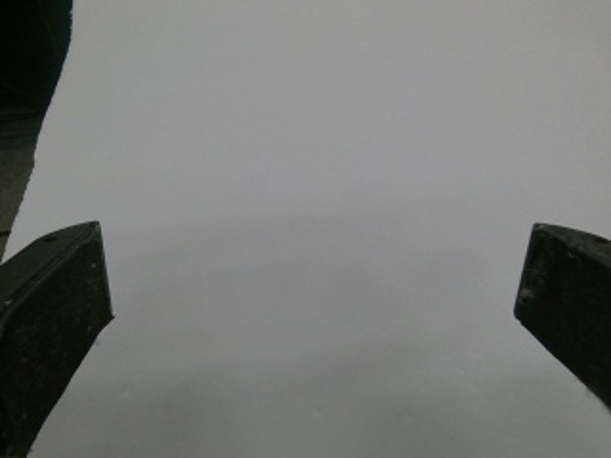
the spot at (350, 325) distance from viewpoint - 0.144 meters
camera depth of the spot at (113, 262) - 0.159 meters
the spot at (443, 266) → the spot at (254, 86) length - 0.143 meters
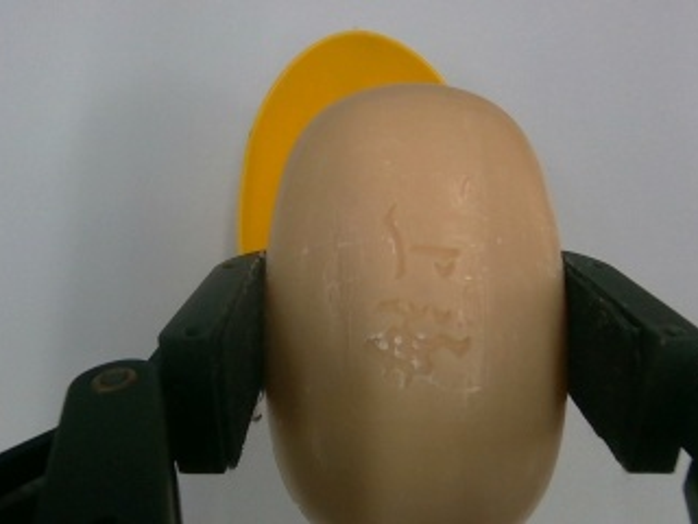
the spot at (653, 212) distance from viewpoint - 0.207 meters
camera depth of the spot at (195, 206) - 0.195 meters
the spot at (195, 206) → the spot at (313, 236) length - 0.126 meters
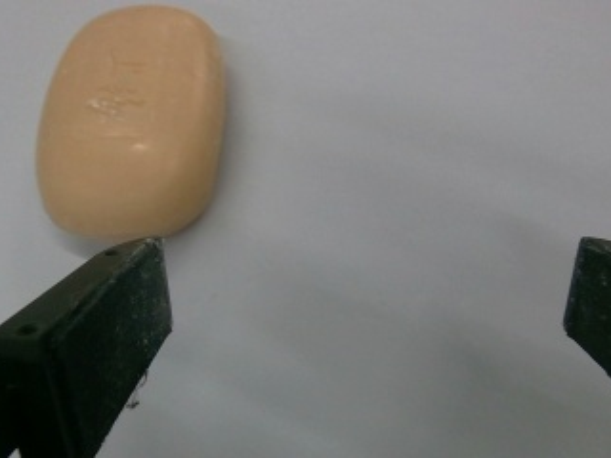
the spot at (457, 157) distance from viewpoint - 0.139 meters
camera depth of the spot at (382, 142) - 0.144 meters
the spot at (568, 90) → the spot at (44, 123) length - 0.176 meters
